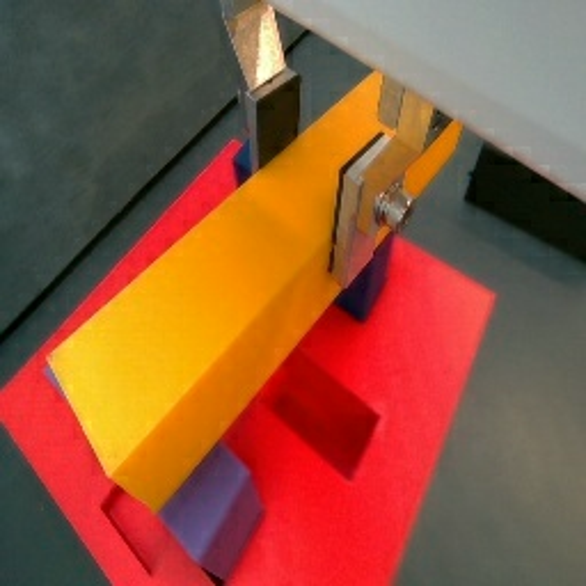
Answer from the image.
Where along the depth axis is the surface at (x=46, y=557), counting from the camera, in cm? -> 22.7
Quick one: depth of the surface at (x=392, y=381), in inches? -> 8.3
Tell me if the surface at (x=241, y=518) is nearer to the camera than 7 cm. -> Nope
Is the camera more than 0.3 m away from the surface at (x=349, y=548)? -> Nope
